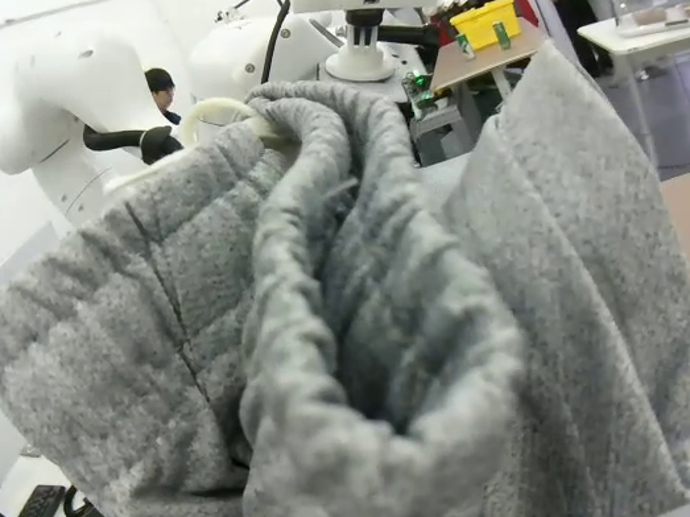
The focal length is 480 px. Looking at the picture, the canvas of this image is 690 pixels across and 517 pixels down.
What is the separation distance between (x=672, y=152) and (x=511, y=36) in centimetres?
107.1

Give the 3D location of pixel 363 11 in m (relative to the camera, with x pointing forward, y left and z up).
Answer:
(0.230, -0.010, 0.131)

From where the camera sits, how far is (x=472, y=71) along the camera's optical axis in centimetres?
194.1

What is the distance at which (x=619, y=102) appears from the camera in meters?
2.831

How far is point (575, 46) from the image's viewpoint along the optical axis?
134.97 inches

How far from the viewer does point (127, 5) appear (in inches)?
127.09

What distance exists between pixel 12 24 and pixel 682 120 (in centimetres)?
414.6

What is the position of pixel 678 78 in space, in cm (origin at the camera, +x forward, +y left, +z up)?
(273.6, -246.6, 132.5)

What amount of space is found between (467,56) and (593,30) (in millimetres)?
789

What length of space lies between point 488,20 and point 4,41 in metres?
2.777

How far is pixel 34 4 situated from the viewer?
2383 millimetres

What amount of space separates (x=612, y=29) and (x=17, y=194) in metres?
2.847

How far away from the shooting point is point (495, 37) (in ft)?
7.105

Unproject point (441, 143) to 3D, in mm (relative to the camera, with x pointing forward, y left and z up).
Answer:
(2299, -480, 573)

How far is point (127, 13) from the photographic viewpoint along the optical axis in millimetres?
3215

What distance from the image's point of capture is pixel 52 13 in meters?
2.513

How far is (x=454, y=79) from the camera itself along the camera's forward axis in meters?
1.984
